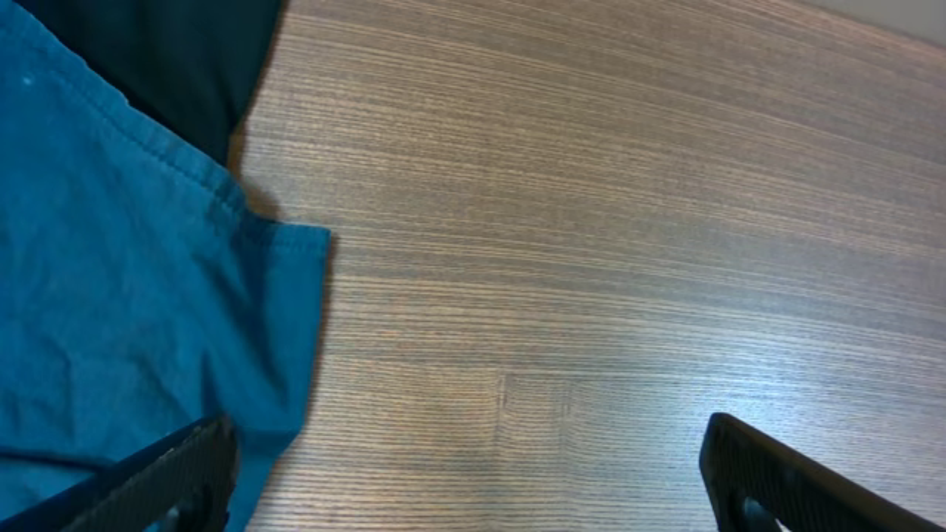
**What's the camera's distance to the blue garment at (163,287)? Roughly is fine. Tell me briefly.**
Roughly 0.21 metres.

**Fingertips: closer than 0.3 metres to the black garment at (179,50)? True or false?**
True.

**Is the blue garment at (163,287) left or right of the gripper, and by how much? Roughly is fine. Tell me briefly.**
For the blue garment at (163,287): 0.14 metres to the left.

